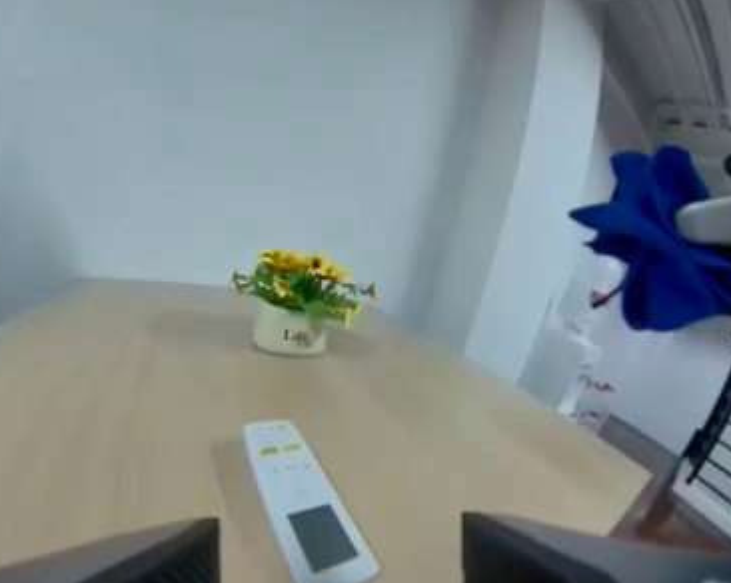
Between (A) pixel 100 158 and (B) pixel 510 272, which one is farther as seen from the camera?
(B) pixel 510 272

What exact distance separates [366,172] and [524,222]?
1.911 ft

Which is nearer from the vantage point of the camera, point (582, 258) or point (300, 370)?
point (300, 370)

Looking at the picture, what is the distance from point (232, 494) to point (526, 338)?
1336 millimetres

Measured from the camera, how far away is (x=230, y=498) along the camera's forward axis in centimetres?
16.3

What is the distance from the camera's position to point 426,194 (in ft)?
3.75

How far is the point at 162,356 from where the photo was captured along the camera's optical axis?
1.112 ft

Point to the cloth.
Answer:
(662,264)

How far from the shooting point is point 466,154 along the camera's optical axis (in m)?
1.18

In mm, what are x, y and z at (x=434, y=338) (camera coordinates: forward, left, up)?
(1201, -279, -181)

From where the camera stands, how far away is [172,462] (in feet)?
0.59

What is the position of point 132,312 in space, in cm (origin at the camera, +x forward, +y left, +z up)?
(46.3, 42.2, -1.7)

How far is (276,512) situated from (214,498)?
0.177 feet

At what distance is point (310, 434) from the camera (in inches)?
10.25

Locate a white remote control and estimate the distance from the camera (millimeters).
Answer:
(304, 508), 153 millimeters

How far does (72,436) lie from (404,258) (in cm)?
109.2

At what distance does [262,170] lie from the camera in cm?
87.0

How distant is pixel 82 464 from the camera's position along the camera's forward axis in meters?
0.14

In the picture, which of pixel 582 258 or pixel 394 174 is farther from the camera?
pixel 582 258
